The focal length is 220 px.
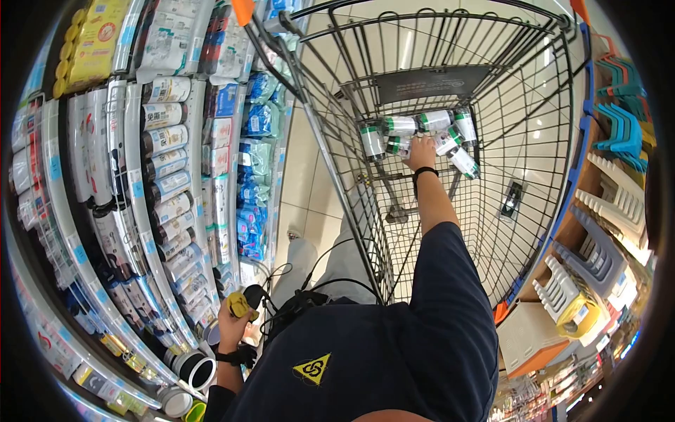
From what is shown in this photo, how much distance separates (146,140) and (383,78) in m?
0.659

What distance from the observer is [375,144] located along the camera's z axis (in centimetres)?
71.6

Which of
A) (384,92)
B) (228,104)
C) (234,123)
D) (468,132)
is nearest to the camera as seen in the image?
(384,92)

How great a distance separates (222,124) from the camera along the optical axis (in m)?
0.730

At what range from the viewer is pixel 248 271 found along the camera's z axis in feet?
4.067

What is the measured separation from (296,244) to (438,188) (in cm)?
97.0

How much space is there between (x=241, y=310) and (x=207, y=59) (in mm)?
818

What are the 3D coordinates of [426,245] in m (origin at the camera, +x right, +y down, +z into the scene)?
(0.171, 0.081, 0.365)

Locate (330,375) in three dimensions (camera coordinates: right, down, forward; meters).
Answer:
(-0.003, 0.217, 0.205)

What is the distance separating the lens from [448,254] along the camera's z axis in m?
0.296

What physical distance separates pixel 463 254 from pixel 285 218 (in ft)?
4.091

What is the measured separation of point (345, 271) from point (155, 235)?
2.067 ft

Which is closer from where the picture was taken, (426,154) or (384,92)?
(384,92)

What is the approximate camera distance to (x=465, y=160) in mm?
645

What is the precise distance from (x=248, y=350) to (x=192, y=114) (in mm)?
720

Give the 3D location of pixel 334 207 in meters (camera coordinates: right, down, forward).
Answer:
(0.008, 0.039, 1.334)

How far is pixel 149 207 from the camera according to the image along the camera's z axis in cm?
47.9

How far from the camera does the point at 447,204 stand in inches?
16.03

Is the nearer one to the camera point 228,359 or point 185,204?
point 228,359

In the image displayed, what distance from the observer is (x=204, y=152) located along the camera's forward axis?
30.14 inches

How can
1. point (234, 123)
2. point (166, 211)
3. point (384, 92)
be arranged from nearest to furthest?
1. point (384, 92)
2. point (166, 211)
3. point (234, 123)

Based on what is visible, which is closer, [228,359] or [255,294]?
[228,359]

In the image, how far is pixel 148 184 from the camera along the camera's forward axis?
1.543 feet
